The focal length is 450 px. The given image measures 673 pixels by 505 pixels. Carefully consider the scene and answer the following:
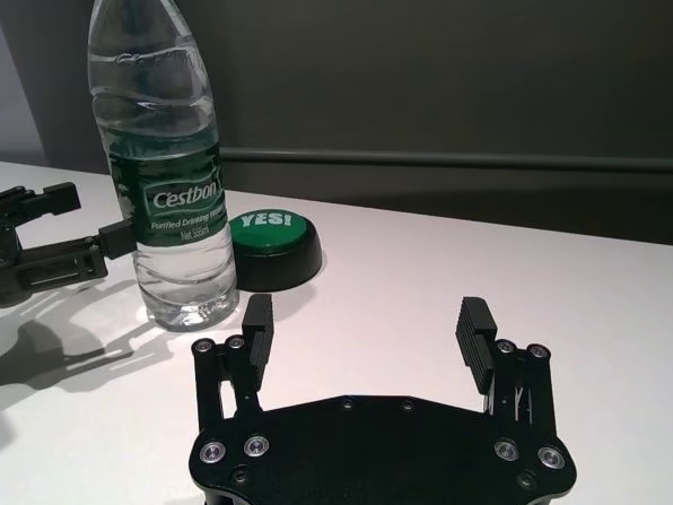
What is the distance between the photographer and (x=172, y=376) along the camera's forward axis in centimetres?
25.7

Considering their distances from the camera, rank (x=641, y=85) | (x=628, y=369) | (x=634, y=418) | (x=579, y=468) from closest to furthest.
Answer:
(x=579, y=468)
(x=634, y=418)
(x=628, y=369)
(x=641, y=85)

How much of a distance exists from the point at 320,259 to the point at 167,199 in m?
0.139

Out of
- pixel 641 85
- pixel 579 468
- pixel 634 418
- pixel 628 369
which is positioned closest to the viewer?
pixel 579 468

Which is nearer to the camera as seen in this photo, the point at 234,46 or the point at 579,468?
the point at 579,468

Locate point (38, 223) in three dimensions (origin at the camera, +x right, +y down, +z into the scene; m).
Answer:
(-0.288, -0.028, 0.427)

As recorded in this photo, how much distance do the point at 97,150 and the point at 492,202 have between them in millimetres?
703

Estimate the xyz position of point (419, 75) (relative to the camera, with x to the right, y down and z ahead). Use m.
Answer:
(0.148, -0.317, 0.793)

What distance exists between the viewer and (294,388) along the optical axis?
249mm

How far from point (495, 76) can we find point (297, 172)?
1.348ft

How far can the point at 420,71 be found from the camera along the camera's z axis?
0.790m

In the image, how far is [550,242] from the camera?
0.381m

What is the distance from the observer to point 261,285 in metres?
0.326

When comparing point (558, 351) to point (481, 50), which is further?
point (481, 50)

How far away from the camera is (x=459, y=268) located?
13.74 inches

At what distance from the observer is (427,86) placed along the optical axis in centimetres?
80.2

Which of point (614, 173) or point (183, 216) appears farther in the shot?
point (614, 173)

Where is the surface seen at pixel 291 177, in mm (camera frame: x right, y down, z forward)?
(-93, -155, 927)

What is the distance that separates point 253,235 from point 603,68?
713 millimetres

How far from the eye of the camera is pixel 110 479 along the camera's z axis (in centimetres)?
20.3

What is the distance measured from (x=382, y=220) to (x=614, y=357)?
21.9 centimetres

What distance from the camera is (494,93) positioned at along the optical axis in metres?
0.787

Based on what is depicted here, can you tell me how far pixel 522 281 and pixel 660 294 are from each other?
0.095 meters
